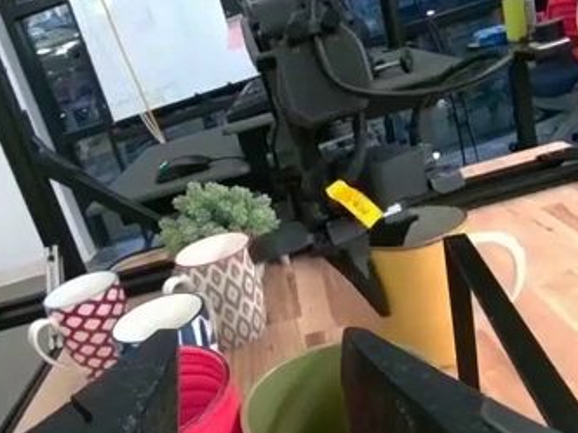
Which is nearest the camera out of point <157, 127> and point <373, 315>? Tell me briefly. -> Between point <373, 315> and point <157, 127>, the nearer to the camera turns out to be point <373, 315>.
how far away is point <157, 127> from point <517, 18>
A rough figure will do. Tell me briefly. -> The direct distance between point <517, 18> and point <157, 127> works out to 1.89 meters.
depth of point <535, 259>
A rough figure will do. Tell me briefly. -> Point <535, 259> has a depth from the camera of 0.63 meters.
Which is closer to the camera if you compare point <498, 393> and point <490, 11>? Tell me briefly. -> Comparing point <498, 393> and point <490, 11>, the smaller distance from the camera belongs to point <498, 393>.
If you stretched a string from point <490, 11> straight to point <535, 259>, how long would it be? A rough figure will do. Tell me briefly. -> The distance from point <490, 11> to point <535, 259> is 3.22 meters.
